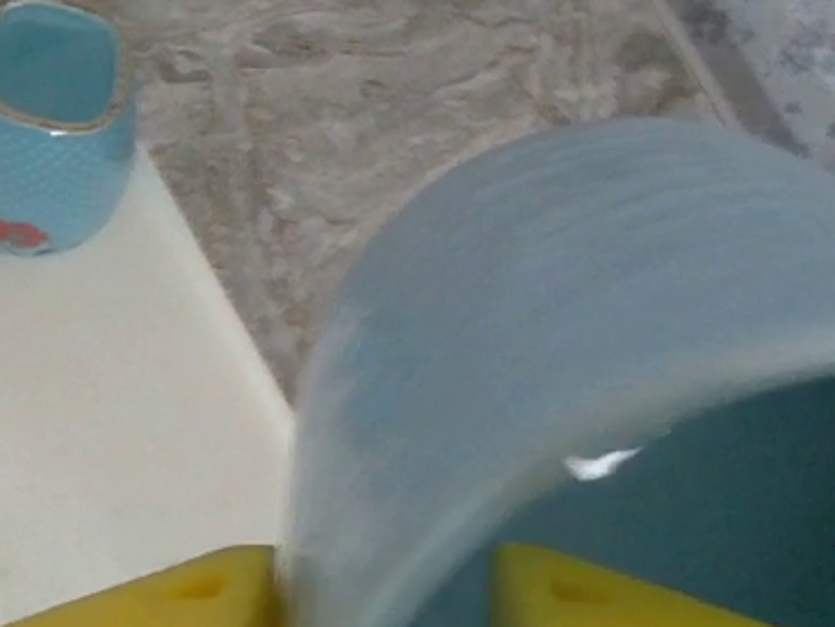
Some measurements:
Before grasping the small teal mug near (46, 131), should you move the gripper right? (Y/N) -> N
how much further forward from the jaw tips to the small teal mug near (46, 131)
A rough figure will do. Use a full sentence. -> Along where the gripper points, the separation between its tips and the small teal mug near (46, 131) is 0.22 metres.
